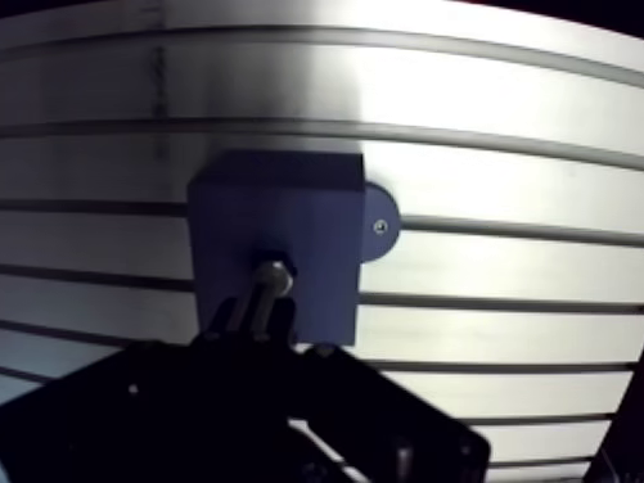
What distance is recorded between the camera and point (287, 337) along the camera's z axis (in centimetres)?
15.0

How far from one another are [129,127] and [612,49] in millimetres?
280

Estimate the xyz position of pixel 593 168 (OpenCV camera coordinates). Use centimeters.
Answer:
(15.6, -4.3, 25.2)

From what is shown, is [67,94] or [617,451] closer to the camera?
[67,94]

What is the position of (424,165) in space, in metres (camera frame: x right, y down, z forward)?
(0.055, -0.041, 0.260)

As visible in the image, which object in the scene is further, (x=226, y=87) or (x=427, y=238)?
(x=427, y=238)

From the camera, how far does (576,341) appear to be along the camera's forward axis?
0.297 metres

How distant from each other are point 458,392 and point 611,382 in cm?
12.2

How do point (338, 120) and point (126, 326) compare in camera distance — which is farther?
point (126, 326)

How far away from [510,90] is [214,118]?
0.532ft

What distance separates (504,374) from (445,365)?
0.043 meters

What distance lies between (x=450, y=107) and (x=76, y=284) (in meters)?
0.262

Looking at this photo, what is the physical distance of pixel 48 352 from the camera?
33.3 cm

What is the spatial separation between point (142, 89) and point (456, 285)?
0.215 m

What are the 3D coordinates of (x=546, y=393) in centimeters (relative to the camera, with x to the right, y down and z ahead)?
(16.1, 11.0, 31.6)

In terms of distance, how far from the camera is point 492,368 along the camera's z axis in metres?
0.315

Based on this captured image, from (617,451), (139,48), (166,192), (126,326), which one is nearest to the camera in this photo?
(139,48)

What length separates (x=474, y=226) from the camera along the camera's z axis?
0.278 meters

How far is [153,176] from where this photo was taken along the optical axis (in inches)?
10.75

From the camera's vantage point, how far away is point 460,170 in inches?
10.22

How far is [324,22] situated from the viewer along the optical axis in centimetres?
23.4

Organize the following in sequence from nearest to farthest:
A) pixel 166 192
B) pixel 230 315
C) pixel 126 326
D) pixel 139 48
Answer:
pixel 230 315 < pixel 139 48 < pixel 166 192 < pixel 126 326

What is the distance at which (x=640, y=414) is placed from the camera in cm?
149.7
